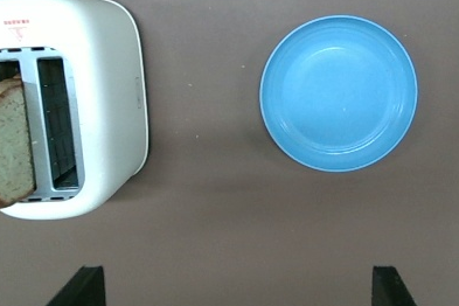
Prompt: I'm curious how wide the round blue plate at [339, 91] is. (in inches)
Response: Probably around 8 in.

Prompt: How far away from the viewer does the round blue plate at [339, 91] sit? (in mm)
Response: Its depth is about 586 mm.

